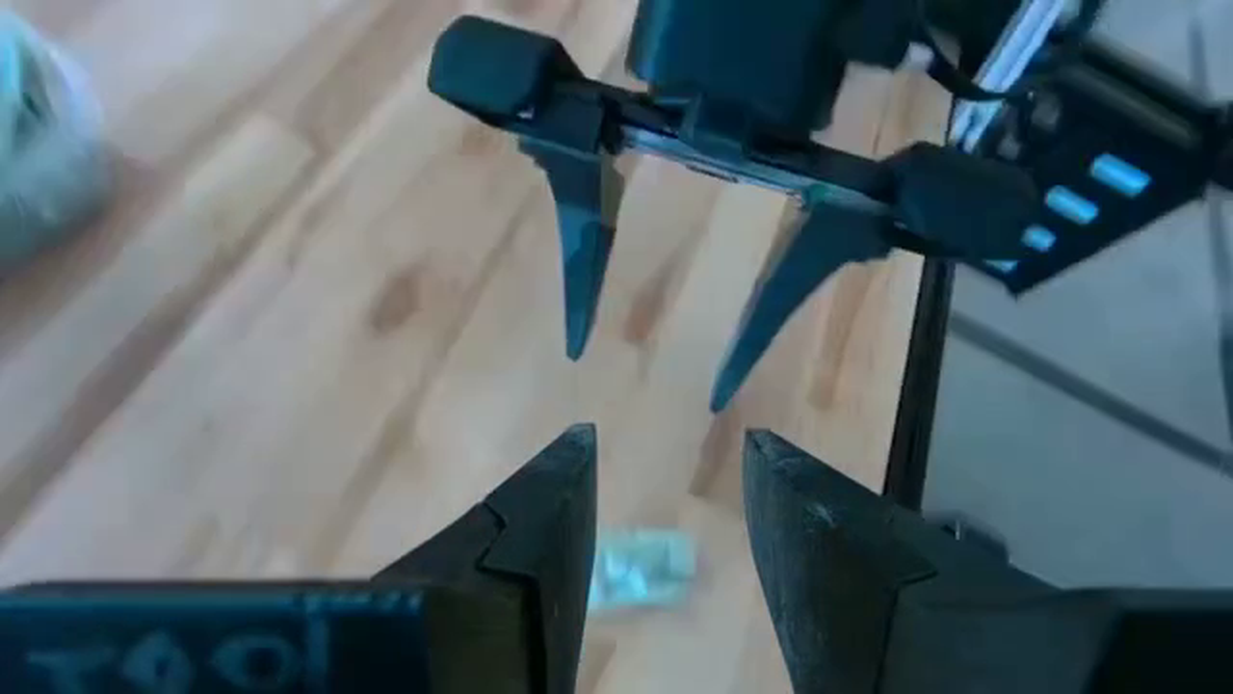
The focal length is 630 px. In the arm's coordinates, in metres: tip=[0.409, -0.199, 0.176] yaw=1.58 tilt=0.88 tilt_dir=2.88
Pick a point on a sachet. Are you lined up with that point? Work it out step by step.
Sachet: pixel (642, 569)
Going straight down, the gripper lands at: (521, 587)
Error right in the image ≈ 0.047 m
Error up in the image ≈ 0.008 m
Image right, in the arm's axes = (cos(yaw), sin(yaw)) = (cos(1.58), sin(1.58)) = (-0.009, 1.000)
Image up, in the arm's axes = (-sin(yaw), cos(yaw)) = (-1.000, -0.009)
Move = error right · image right + error up · image up = 0.047 · (-0.009, 1.000) + 0.008 · (-1.000, -0.009) = (-0.008, 0.047) m
New position = tip + move = (0.409, -0.199) + (-0.008, 0.047) = (0.401, -0.152) m
Length of the move = √((-0.008)² + 0.047²) = 0.048 m
Lined up (within 0.02 m)? 0.048 ≥ 0.02, so no
